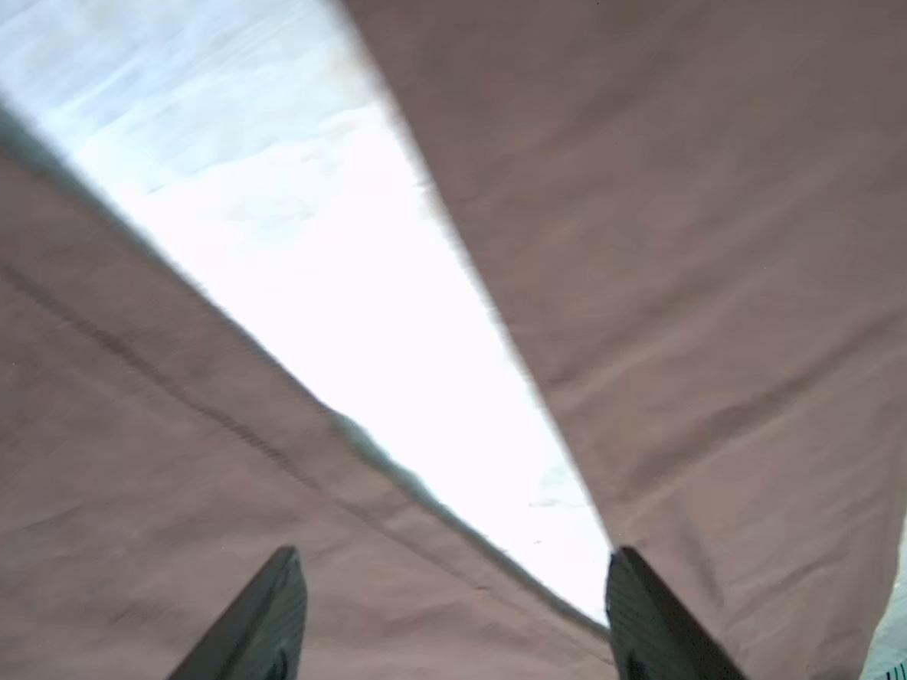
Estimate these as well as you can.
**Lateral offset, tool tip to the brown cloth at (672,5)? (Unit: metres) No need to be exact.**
Right 0.07 m.

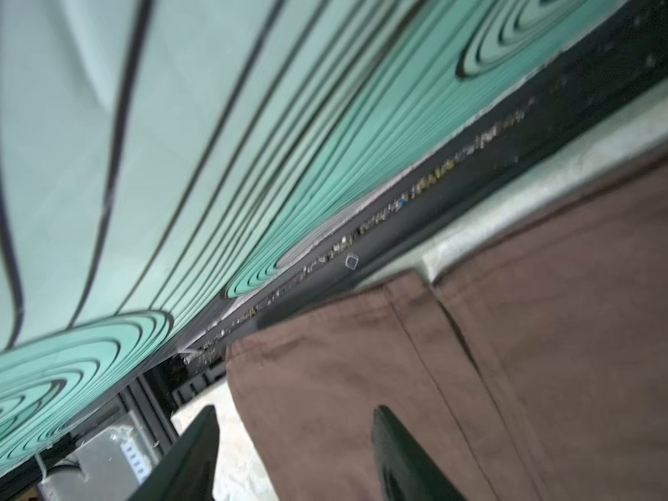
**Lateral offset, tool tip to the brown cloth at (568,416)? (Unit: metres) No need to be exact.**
Right 0.17 m.

